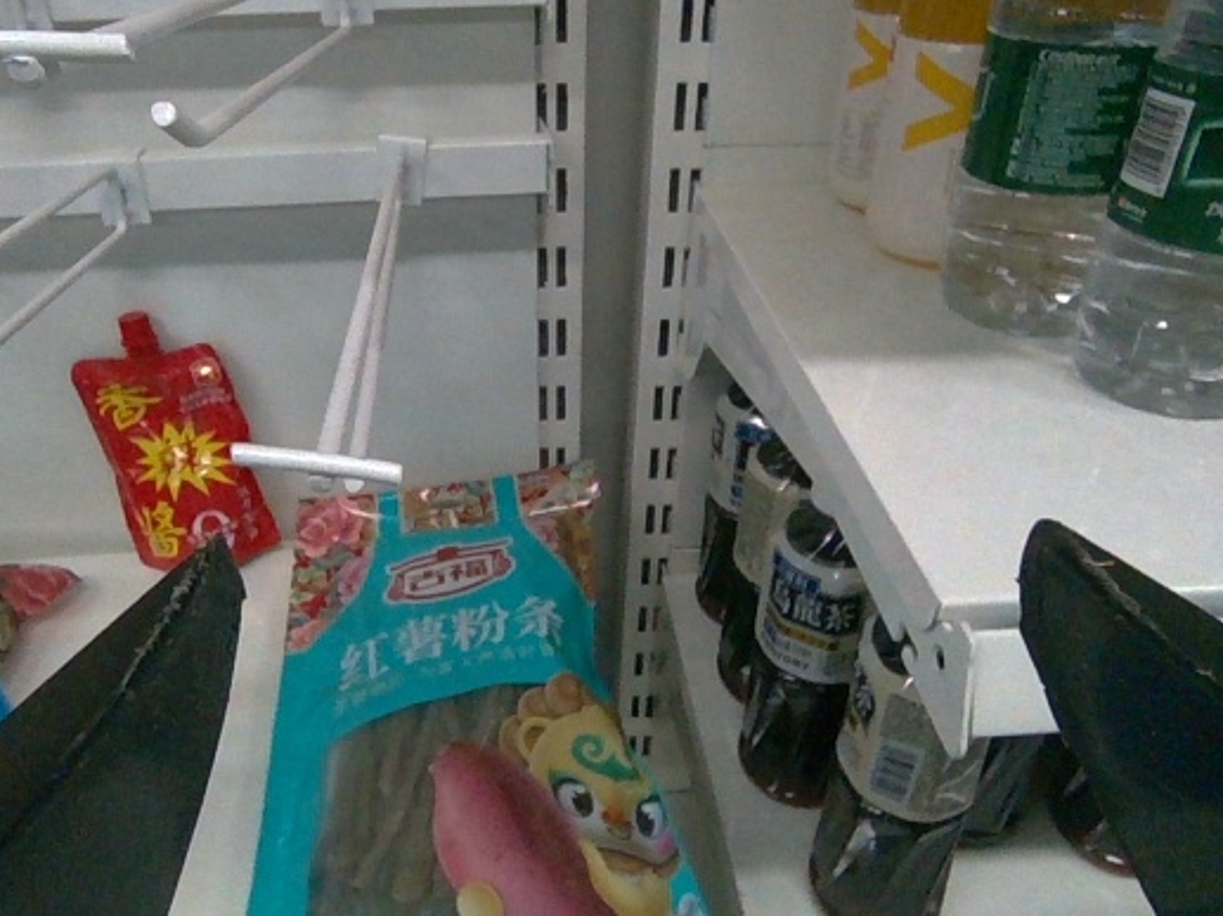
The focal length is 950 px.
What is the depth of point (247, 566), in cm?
62.5
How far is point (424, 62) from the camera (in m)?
0.51
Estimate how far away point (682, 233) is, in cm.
57.4
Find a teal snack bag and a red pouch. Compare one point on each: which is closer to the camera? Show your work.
Teal snack bag: at (474, 730), depth ≈ 44.8 cm
Red pouch: at (171, 467), depth ≈ 58.9 cm
Compare the depths: 44.8 < 58.9
Closer to the camera: teal snack bag
